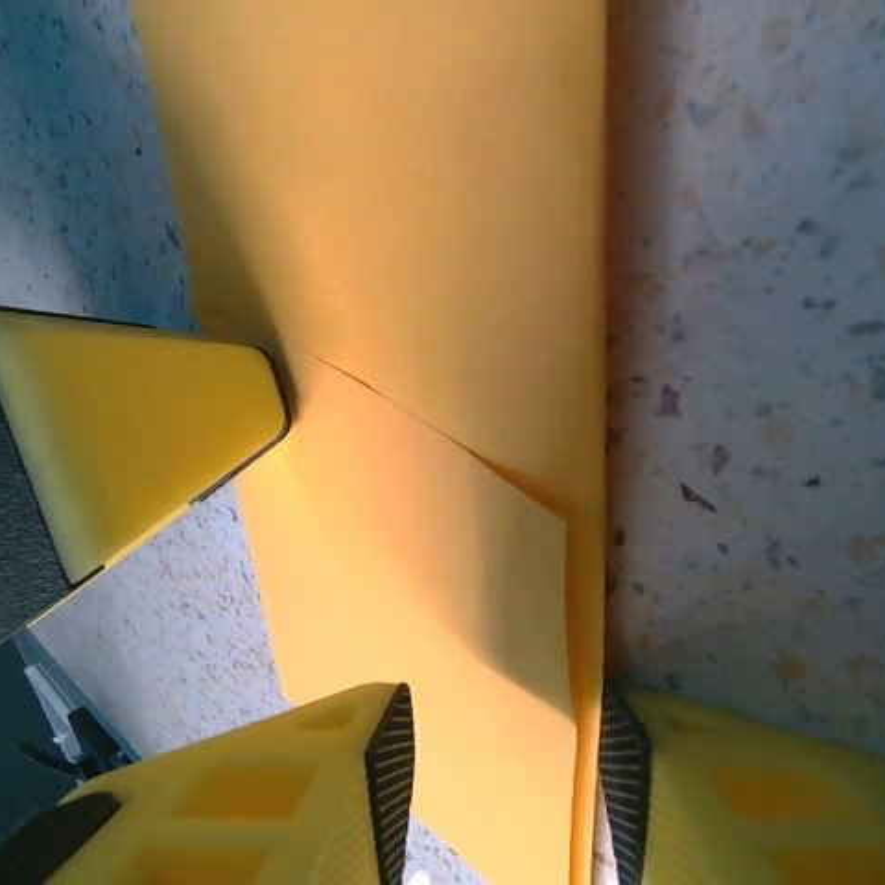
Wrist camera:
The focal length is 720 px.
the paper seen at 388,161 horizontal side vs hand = left
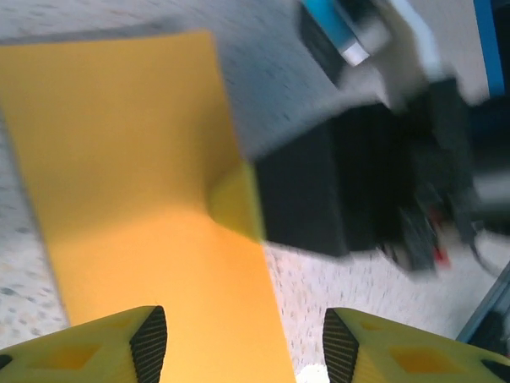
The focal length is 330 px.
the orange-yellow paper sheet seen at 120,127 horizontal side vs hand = left
